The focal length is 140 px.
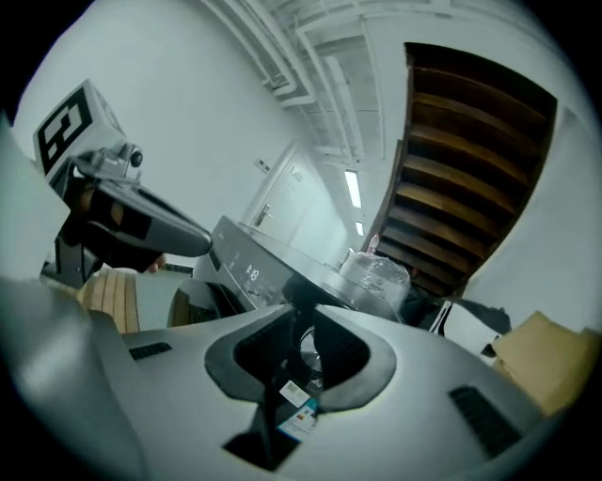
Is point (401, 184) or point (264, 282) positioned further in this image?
point (401, 184)

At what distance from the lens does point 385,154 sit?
144.2 cm

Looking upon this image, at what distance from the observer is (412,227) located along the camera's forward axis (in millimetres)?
1362

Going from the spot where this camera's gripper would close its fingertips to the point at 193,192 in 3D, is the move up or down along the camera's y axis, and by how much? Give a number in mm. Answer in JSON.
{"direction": "up", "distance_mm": 477}

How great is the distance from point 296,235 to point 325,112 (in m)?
1.93

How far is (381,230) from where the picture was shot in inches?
60.07

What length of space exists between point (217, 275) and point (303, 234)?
7.933 feet

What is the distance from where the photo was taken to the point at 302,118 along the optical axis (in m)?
1.58

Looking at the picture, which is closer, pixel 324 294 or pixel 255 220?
pixel 324 294

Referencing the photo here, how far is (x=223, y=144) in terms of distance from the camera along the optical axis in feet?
3.57

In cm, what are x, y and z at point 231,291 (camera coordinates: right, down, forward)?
(-14.2, 10.8, 26.1)

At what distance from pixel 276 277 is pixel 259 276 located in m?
0.04

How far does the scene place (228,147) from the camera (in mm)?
1132

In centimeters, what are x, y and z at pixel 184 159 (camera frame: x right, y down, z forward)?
(-98.7, -67.0, 89.8)

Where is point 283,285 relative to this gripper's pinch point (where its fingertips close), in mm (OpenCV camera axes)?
(-22, 21, 111)

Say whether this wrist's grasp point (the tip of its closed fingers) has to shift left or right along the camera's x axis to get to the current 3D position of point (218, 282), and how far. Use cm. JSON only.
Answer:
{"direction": "left", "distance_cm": 18.6}

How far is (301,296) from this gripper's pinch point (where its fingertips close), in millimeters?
95

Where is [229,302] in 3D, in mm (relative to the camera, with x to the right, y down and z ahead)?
(-144, 127, 252)

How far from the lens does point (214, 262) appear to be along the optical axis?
0.34 m

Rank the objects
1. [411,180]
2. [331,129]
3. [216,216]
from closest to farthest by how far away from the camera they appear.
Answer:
[411,180]
[216,216]
[331,129]

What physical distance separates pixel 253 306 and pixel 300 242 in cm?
252.6

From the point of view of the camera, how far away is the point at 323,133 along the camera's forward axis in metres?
1.78

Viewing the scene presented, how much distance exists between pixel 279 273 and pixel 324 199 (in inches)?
107.96

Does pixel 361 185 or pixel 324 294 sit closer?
pixel 324 294

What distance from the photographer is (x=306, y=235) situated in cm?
278.9

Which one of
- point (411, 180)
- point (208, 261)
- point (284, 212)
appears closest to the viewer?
point (208, 261)

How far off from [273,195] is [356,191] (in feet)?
5.02
